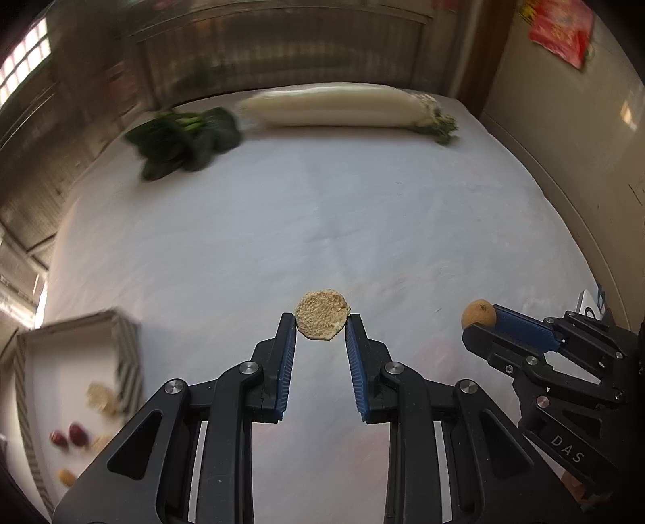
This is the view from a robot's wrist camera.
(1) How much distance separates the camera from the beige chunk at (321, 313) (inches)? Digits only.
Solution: 4.7
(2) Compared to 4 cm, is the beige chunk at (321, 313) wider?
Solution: no
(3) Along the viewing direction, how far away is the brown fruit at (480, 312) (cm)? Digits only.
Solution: 12.7
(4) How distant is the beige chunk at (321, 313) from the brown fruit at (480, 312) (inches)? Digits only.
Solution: 3.8
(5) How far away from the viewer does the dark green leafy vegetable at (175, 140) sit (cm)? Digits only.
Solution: 27.4
